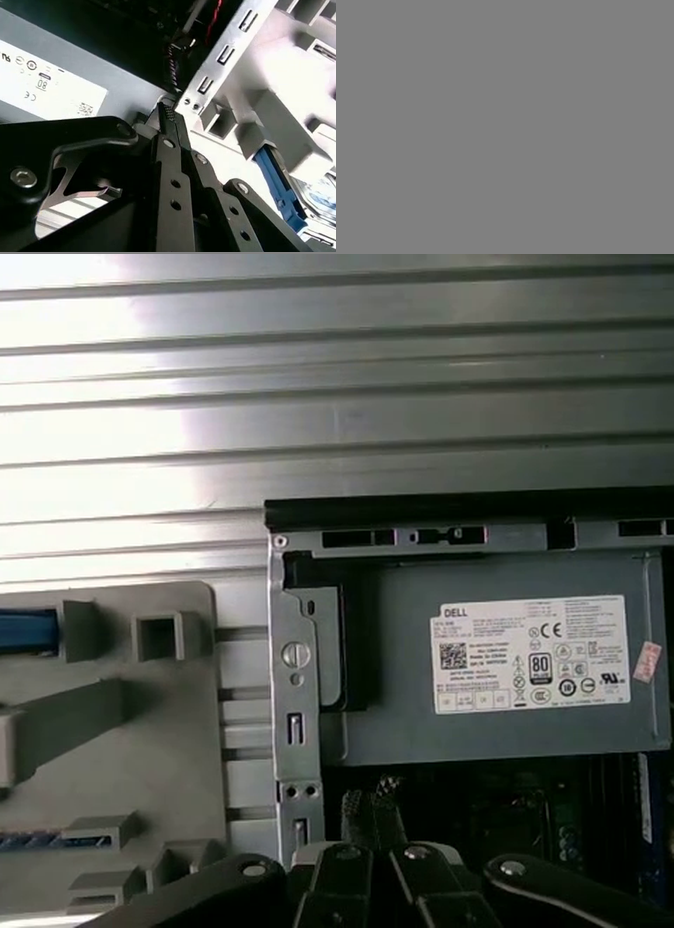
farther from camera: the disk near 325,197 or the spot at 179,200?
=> The disk near 325,197
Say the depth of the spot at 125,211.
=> 82 millimetres
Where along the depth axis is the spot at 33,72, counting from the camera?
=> 195 millimetres
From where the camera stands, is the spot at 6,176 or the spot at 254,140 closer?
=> The spot at 6,176
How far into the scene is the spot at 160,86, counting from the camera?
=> 205 millimetres
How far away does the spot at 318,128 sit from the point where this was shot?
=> 385 millimetres
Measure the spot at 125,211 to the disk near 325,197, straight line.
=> 300 millimetres
